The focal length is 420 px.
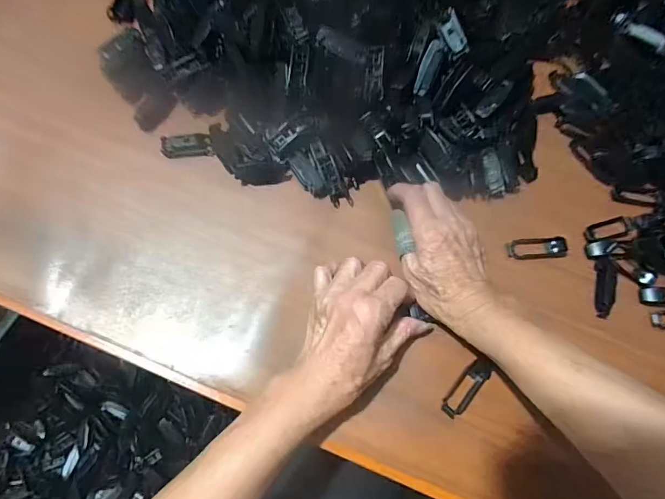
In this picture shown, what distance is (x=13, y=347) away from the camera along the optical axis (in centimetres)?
66.1

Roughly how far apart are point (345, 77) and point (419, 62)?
0.236ft

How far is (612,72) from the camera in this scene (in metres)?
0.495

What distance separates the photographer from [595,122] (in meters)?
0.466

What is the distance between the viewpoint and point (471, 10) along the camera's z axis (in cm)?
42.9

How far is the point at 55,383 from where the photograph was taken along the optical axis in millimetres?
715

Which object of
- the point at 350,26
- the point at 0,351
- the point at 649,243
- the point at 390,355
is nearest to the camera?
the point at 390,355

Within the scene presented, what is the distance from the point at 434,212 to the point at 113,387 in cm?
64.9

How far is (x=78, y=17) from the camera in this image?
485 mm

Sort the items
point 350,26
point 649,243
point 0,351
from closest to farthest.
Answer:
point 350,26, point 649,243, point 0,351

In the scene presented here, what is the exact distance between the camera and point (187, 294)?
1.230ft

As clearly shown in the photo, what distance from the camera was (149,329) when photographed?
36.2cm

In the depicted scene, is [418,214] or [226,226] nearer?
[418,214]

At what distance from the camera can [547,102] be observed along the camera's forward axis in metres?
0.461

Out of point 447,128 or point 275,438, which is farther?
point 447,128

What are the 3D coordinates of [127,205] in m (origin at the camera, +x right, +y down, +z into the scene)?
(-0.195, -0.042, 0.396)

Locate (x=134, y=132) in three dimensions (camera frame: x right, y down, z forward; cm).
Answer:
(-19.9, -11.7, 42.0)

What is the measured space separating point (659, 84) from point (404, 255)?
1.195 feet

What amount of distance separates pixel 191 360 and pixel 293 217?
0.160m

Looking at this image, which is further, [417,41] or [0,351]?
[0,351]

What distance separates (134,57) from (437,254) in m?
0.369

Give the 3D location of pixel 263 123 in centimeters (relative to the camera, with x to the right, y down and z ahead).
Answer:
(-6.7, -12.3, 40.9)

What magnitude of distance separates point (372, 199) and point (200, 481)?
11.02 inches
